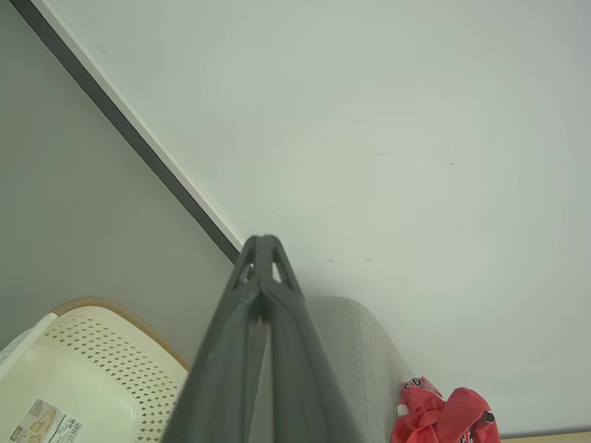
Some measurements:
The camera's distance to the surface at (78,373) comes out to 0.399 m.
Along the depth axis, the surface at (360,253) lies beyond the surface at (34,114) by 0.311 m.
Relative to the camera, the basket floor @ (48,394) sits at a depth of 0.357 m.
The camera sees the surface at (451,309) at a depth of 0.882 m.
